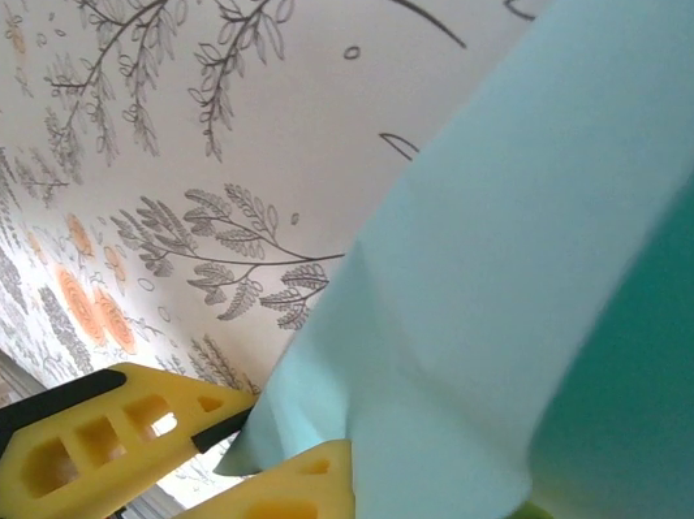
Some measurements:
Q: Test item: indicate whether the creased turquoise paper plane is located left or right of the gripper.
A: Right
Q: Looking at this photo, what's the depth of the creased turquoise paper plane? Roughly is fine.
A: 6 cm
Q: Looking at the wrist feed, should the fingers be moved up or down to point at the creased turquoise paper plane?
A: Up
